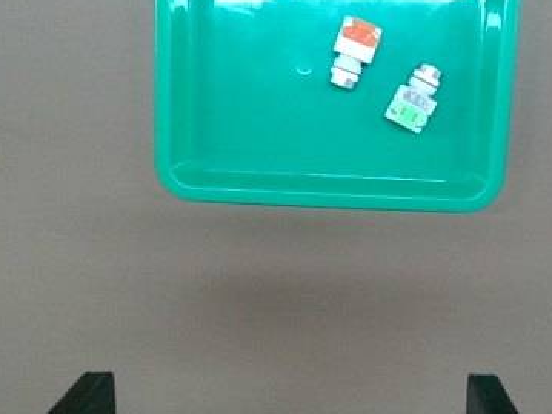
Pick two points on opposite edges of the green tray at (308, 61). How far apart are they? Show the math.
True span ≈ 32.7 cm
Edges: (157, 54), (512, 71)
Span in the image = √((512 − 157)² + (71 − 54)²) = 355 px
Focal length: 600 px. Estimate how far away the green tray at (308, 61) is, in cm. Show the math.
Depth = focal length × true span / span in the image = 600 × 32.7 / 355 = 55.3 cm
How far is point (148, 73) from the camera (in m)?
0.577
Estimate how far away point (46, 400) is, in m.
0.628
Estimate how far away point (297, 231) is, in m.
0.602
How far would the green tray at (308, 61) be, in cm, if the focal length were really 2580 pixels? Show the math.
Depth = focal length × true span / span in the image = 2580 × 32.7 / 355 = 237.7 cm
